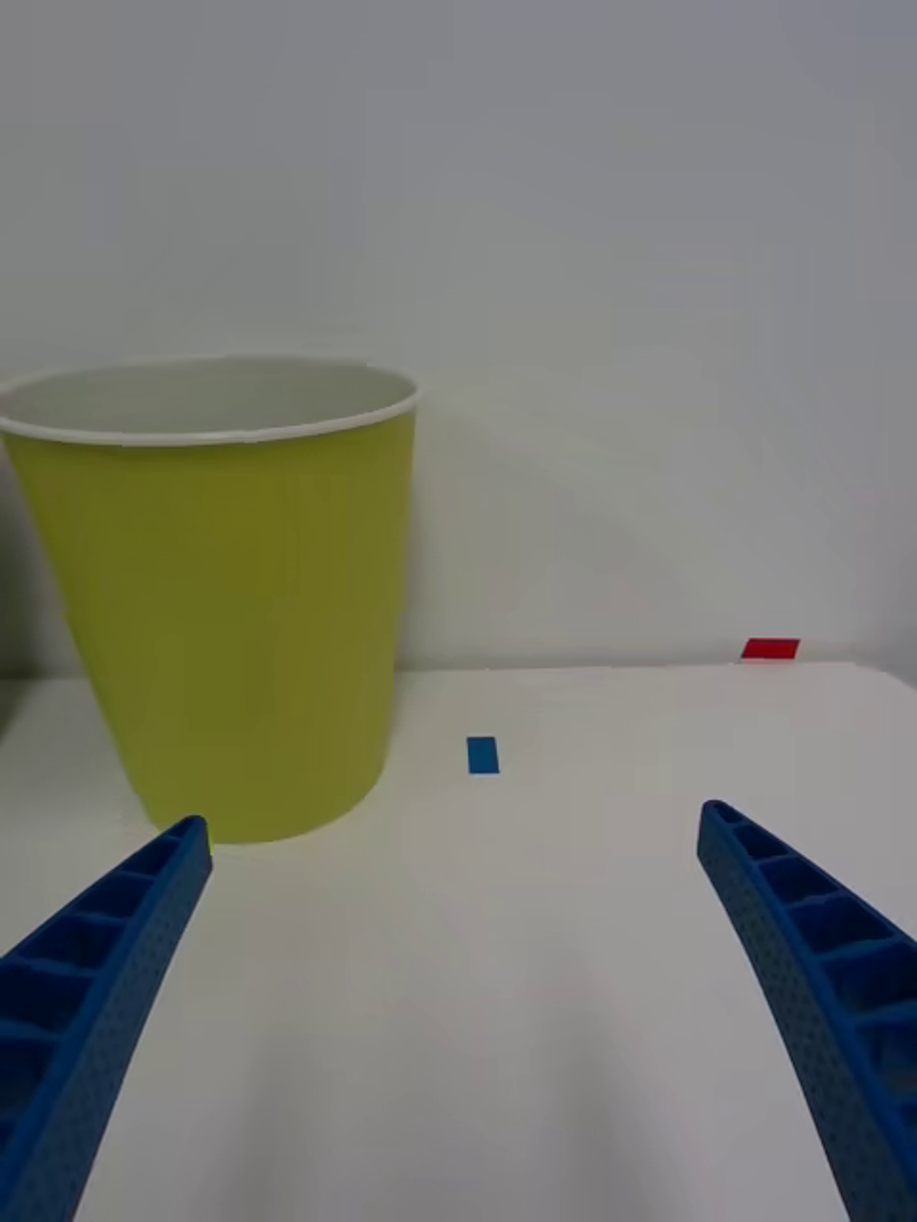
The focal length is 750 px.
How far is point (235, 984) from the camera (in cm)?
33.4
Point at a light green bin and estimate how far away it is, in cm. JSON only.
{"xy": [241, 611], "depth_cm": 33.7}
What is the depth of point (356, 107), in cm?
39.9
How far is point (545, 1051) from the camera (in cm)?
31.1
